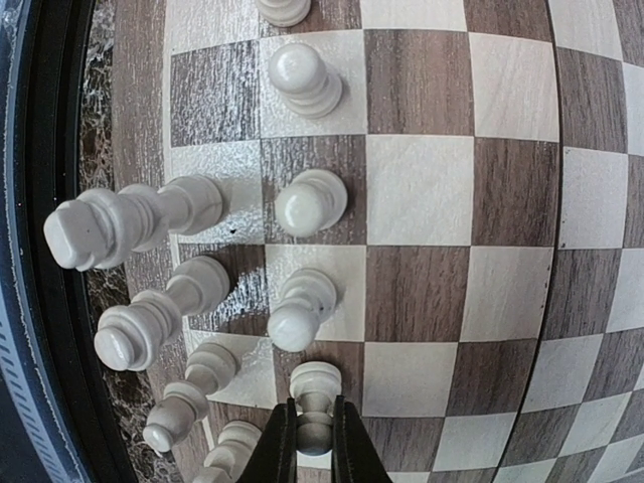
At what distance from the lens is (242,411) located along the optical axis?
117 mm

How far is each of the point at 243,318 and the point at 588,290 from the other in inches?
4.48

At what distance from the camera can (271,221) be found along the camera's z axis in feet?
0.32

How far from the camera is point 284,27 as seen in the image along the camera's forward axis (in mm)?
85

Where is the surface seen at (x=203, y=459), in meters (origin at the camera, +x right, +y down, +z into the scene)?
(-0.049, 0.097, 0.127)

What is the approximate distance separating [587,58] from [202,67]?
11.9cm

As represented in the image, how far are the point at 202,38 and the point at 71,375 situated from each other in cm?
19.8

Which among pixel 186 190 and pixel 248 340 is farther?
pixel 248 340

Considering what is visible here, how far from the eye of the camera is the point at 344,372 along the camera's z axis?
106 millimetres

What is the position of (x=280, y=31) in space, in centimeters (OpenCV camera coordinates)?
(-0.9, -6.0, 8.6)

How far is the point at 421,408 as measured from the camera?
10.4 centimetres

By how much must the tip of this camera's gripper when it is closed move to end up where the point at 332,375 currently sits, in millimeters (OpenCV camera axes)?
(6, -12, 5)

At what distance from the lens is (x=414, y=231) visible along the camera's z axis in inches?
3.64

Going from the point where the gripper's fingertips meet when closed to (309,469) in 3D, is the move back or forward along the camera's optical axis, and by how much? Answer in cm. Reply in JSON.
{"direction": "forward", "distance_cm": 2.5}

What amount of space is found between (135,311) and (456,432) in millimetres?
111

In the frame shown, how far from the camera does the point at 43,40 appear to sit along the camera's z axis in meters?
0.12

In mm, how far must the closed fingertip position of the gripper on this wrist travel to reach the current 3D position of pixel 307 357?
20

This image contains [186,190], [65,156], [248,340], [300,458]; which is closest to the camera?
[300,458]

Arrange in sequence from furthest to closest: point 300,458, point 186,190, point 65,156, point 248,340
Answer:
1. point 65,156
2. point 248,340
3. point 186,190
4. point 300,458

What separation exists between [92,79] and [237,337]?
0.428ft

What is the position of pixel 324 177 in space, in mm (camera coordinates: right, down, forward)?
(3, -16, 87)

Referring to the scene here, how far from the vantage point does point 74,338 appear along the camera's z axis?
15.6 centimetres

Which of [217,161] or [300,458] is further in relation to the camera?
[217,161]

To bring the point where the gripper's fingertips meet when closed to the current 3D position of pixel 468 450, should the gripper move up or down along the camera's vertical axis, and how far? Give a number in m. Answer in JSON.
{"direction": "down", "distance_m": 0.027}

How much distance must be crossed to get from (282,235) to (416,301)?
0.04 m

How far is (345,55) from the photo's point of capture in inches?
3.34
